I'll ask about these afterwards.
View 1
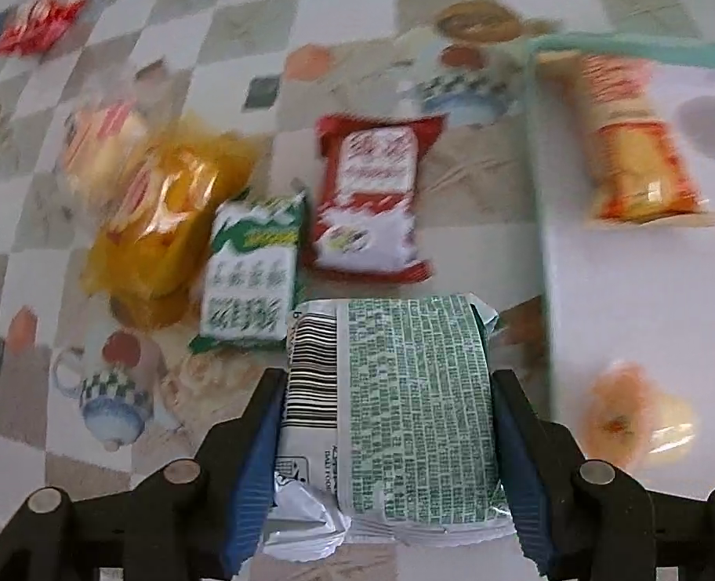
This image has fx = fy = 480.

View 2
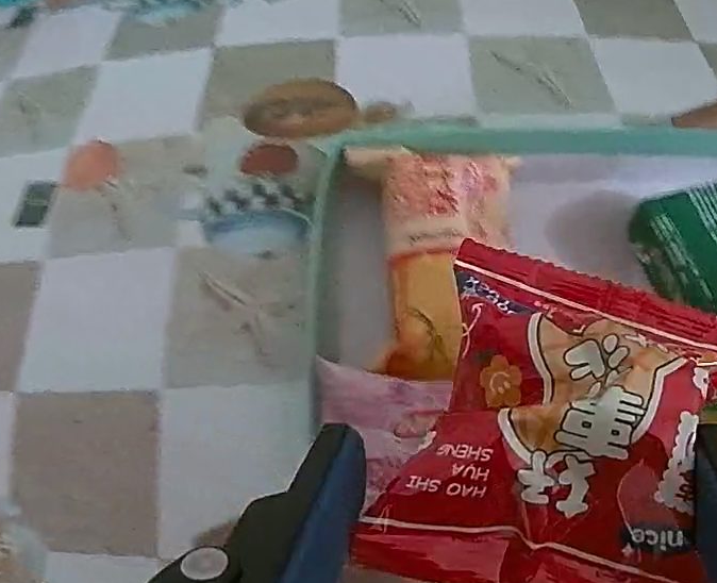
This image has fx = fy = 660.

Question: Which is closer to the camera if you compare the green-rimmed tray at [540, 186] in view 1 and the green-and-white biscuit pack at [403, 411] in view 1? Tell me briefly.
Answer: The green-and-white biscuit pack is the nearer one.

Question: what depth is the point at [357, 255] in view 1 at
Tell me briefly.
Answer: Its depth is about 19.5 cm.

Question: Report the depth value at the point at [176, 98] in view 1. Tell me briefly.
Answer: Depth: 27.5 cm.

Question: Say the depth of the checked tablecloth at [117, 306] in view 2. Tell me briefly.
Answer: I'd estimate 25.4 cm.

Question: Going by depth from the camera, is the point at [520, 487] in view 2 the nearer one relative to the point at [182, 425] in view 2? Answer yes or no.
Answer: yes

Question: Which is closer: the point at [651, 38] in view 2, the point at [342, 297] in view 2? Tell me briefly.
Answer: Should be the point at [342, 297] in view 2.

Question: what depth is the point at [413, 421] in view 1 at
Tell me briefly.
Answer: About 10.6 cm.

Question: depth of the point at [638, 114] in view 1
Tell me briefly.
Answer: Around 16.9 cm.

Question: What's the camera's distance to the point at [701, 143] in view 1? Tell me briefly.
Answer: The point at [701, 143] in view 1 sits about 19.8 cm away.

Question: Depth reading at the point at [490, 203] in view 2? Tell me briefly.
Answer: Around 22.7 cm.

